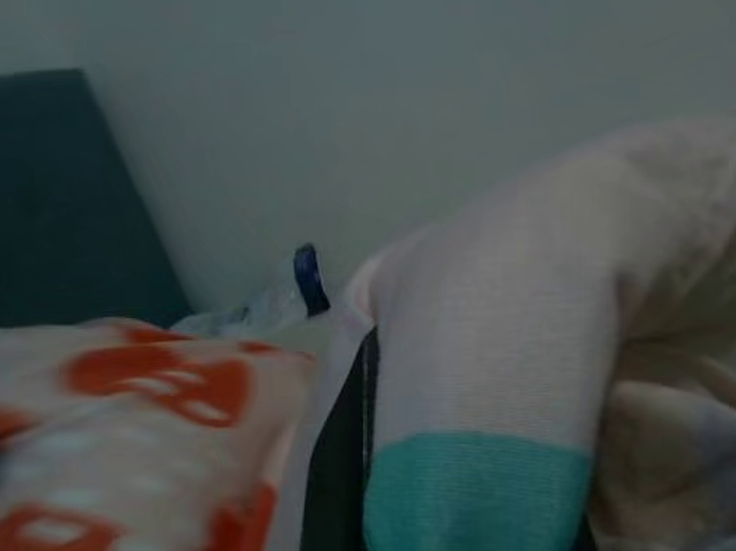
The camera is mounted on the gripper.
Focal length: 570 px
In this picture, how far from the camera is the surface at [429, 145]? About 88.7 centimeters.
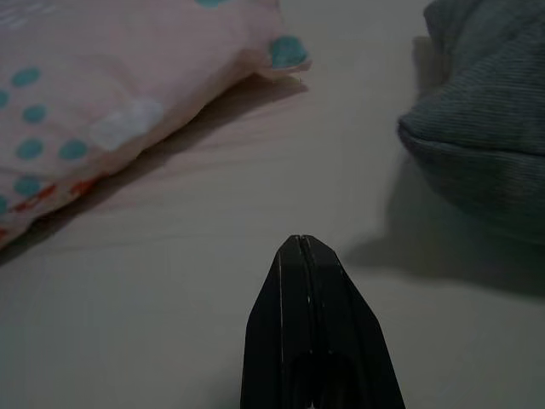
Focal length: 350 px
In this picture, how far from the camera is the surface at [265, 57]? About 27.3 centimeters.
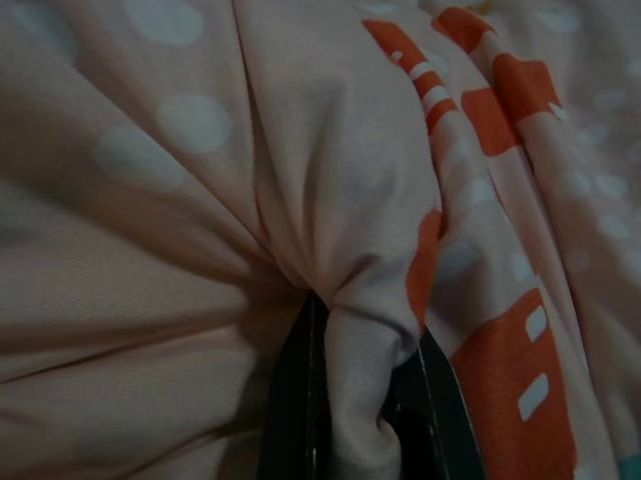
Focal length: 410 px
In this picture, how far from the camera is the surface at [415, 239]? About 7.4 centimeters.
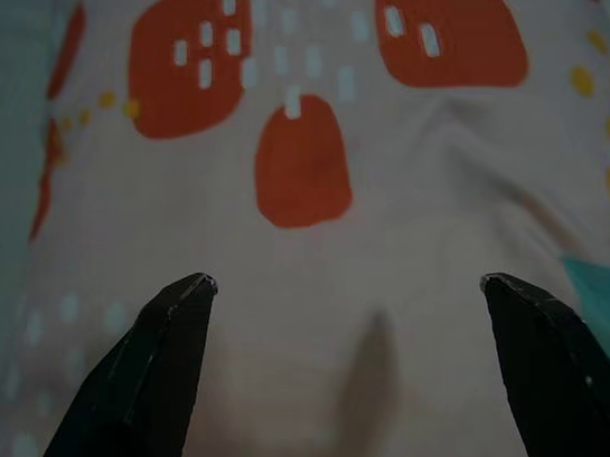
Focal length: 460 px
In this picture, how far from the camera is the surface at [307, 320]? About 17.0 centimeters.
